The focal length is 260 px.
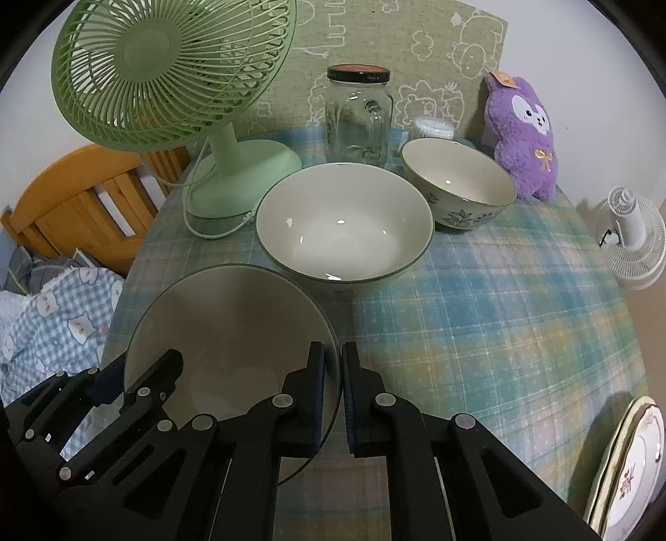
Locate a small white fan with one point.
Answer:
(632, 240)

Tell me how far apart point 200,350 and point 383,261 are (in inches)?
6.20

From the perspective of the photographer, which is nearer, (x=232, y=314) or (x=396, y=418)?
(x=396, y=418)

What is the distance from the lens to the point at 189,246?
252mm

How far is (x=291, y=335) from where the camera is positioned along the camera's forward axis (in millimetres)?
145

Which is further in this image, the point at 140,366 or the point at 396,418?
the point at 140,366

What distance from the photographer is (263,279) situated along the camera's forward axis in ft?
0.47

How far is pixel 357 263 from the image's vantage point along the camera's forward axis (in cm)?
21.7

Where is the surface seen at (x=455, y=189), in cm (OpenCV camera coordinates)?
(14.1, -10.8, 25.3)

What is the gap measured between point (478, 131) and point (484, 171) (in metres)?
0.23

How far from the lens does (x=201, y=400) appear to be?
142 mm

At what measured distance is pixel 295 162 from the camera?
313 mm

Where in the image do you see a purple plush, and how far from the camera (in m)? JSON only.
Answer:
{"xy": [524, 132], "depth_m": 0.241}

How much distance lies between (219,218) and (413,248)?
0.22 metres

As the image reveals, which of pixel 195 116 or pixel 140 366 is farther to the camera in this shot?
pixel 195 116

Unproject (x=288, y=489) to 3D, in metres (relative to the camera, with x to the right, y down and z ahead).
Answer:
(-0.029, 0.139, 0.133)

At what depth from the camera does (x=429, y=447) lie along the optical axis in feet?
0.18

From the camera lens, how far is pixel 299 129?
14.56 inches

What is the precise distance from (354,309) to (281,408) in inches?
5.51

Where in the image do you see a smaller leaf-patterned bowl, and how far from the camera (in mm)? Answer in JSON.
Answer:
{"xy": [458, 187], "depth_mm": 252}

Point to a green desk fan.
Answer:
(175, 70)

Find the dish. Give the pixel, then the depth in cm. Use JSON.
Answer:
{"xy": [233, 324], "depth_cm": 15.9}

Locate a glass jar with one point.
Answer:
[361, 120]
